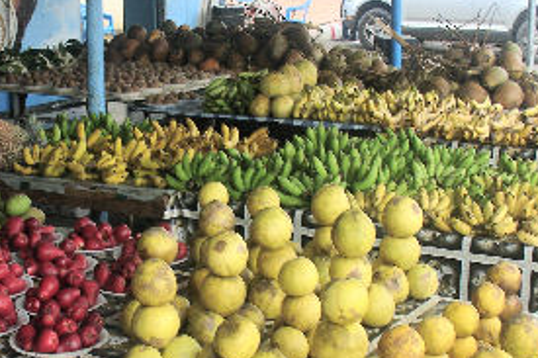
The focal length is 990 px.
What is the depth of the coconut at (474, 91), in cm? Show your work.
Edge pixels: (457, 90), (488, 96)
Actual size ≈ 25.1 cm
Apparent size = √((488 − 457)² + (96 − 90)²) = 32 px
Distance = focal length × actual size / apparent size = 990 × 25.1 / 32 = 776.5 cm
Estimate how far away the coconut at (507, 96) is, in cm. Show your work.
Edge pixels: (492, 97), (523, 97)
Actual size ≈ 24.9 cm
Apparent size = 523 − 492 = 31 px
Distance = focal length × actual size / apparent size = 990 × 24.9 / 31 = 795.2 cm
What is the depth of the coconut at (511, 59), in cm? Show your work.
Edge pixels: (513, 42), (513, 74)
Actual size ≈ 28.0 cm
Apparent size = 74 − 42 = 32 px
Distance = focal length × actual size / apparent size = 990 × 28.0 / 32 = 866.2 cm
